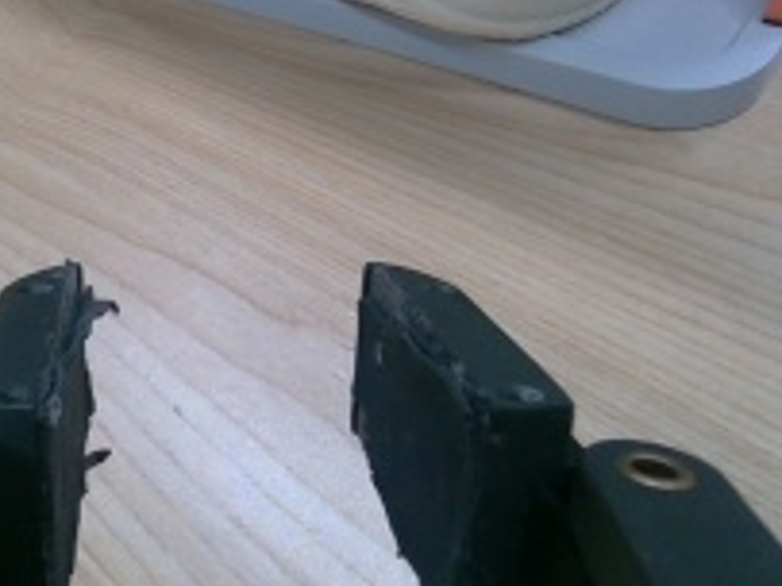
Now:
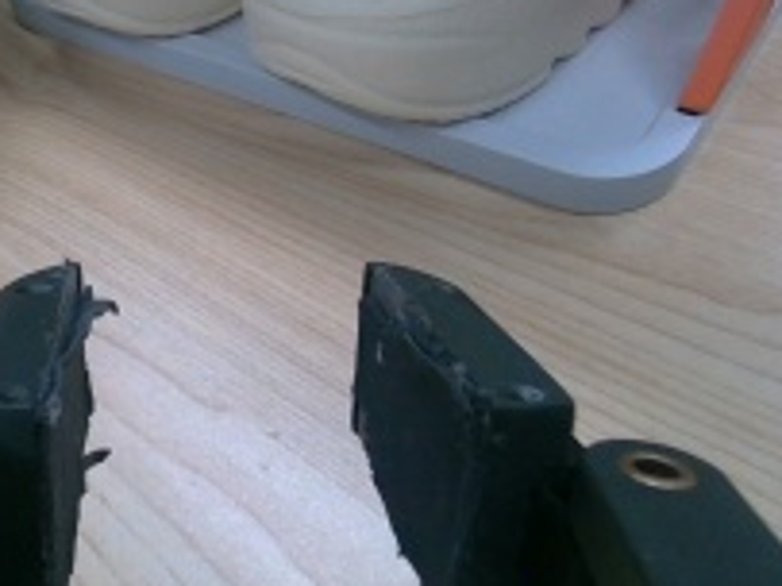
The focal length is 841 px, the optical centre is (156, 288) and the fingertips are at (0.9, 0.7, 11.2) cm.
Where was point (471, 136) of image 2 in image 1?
[545, 53]
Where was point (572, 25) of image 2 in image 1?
out of view
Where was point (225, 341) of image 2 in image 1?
[294, 257]
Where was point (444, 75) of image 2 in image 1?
out of view
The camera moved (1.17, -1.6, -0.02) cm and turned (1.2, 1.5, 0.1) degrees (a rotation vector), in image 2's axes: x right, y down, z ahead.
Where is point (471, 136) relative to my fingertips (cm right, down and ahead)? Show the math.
Same point in image 1: (545, 53)
Lens distortion: small
With the camera's turn undone = (545, 53) rotated by (-1.2, -1.5, -0.1) degrees = (516, 74)
Shift in y = 74 − 136 = -62 px
Pixels from centre = 74 − 288 = -214 px
Depth = (focal length × move down − pixels from centre × move ahead) ÷ shift = (841 × (-1.6) − (-214) × (-0.02)) ÷ (-62) = (-1345.6 − 4.28) ÷ (-62) = -1349.88 ÷ (-62) = 21.8 cm
Right of the camera = (x − centre x) × depth ÷ focal length = (471 − 156) × 21.8 ÷ 841 = 8.2 cm
Down from the camera = (y − centre y) × depth ÷ focal length = (136 − 288) × 21.8 ÷ 841 = -3.9 cm
From the fingertips = (right, down, depth) − fingertips = (8.2, -3.9, 21.8) − (0.9, 0.7, 11.2) = (7.3, -4.6, 10.6) cm
Between the fingers? no
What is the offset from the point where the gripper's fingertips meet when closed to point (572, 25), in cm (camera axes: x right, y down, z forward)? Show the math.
Same point in image 1: out of view, so can't triangulate
Depth by eye ≈ 21.1 cm
Right of the camera = (x − centre x) × depth ÷ focal length = (572 − 156) × 21.1 ÷ 841 = 10.4 cm
Down from the camera = (y − centre y) × depth ÷ focal length = (25 − 288) × 21.1 ÷ 841 = -6.6 cm
From the fingertips = (right, down, depth) − fingertips = (10.4, -6.6, 21.1) − (0.9, 0.7, 11.2) = (9.5, -7.3, 9.9) cm
Between the fingers? no
